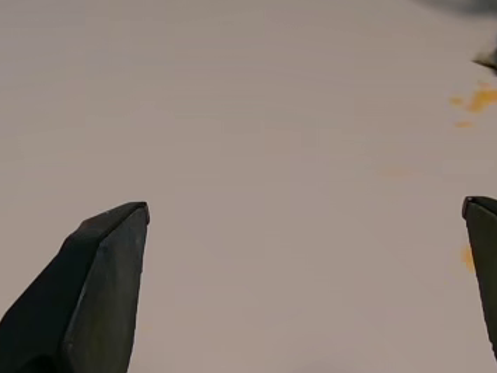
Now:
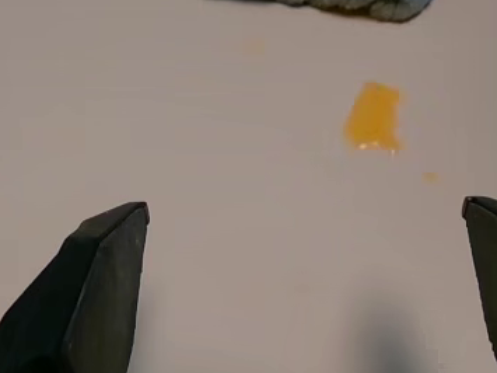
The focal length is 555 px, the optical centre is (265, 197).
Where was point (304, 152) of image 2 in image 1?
[423, 265]
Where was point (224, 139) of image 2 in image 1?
[356, 242]
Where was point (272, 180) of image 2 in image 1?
[395, 285]
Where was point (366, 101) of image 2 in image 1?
hidden
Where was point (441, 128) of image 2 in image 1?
out of view
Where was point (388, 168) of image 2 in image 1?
hidden
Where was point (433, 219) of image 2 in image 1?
out of view
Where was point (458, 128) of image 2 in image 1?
out of view
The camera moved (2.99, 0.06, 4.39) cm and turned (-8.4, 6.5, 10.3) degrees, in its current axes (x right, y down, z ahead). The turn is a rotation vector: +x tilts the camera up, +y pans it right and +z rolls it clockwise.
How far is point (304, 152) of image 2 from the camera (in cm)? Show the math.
Match in image 1: (423, 265)
Lens distortion: small
Without the rotation = (423, 265) rotated by (8.4, -6.5, -10.3) degrees = (359, 160)
Disparity in x = 359 - 304 = 55 px
Pixels from centre = 359 - 265 = 94 px
Depth = (focal length · move right - pixels from centre · move ahead) / disparity = (555 · 2.99 - 94 · 4.39) / 55 = (1659.45 - 412.66) / 55 = 1246.79 / 55 = 22.7 cm
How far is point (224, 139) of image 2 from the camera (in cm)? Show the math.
Match in image 1: (356, 242)
Lens distortion: small
Without the rotation = (356, 242) rotated by (8.4, -6.5, -10.3) degrees = (292, 150)
Disparity in x = 292 - 224 = 68 px
Pixels from centre = 292 - 265 = 27 px
Depth = (focal length · move right - pixels from centre · move ahead) / disparity = (555 · 2.99 - 27 · 4.39) / 68 = (1659.45 - 118.53) / 68 = 1540.92 / 68 = 22.7 cm
